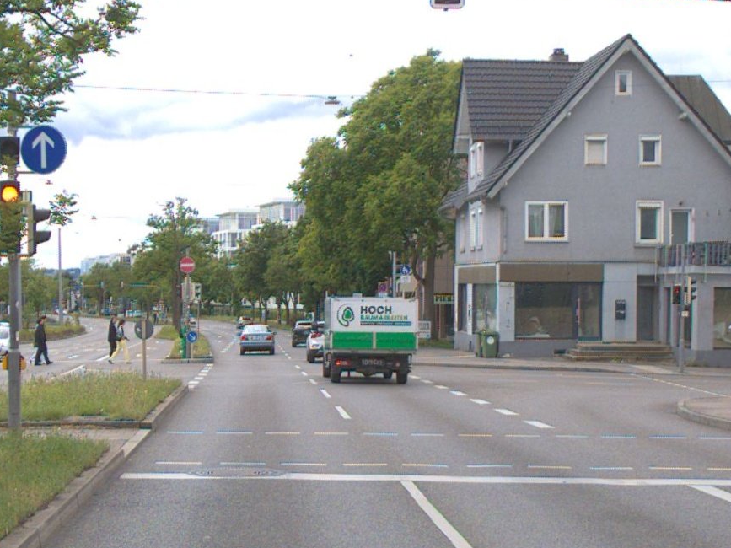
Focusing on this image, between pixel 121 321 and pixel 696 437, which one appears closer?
pixel 696 437

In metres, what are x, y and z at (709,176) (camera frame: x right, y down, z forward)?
(13.45, -3.60, 54.53)

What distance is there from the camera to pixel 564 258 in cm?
5403

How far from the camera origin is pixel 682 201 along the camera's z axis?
5445 cm

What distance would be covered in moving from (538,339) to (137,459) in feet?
130

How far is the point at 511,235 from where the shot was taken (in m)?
53.9

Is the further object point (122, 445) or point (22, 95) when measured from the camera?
point (122, 445)

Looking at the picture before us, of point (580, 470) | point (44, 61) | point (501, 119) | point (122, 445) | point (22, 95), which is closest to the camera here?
point (22, 95)

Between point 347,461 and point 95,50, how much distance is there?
5.60m

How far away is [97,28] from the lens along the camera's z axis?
12.1 m

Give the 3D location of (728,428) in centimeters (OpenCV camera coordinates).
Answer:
(566, 232, 2157)

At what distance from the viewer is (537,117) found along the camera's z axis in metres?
57.4

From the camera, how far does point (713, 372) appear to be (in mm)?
46716

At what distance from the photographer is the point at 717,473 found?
15180 mm

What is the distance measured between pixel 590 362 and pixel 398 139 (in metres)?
23.9

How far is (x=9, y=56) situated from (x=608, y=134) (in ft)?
146

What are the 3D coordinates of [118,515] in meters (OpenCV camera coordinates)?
(-2.03, 1.89, 11.01)

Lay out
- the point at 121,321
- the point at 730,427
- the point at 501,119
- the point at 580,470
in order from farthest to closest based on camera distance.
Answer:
the point at 501,119, the point at 121,321, the point at 730,427, the point at 580,470

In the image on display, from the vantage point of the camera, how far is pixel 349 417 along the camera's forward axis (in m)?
22.5

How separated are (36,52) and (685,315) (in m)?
36.7

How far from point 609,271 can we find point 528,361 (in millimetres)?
7297

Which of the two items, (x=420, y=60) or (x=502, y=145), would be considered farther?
(x=420, y=60)

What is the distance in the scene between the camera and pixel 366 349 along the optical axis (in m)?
33.8
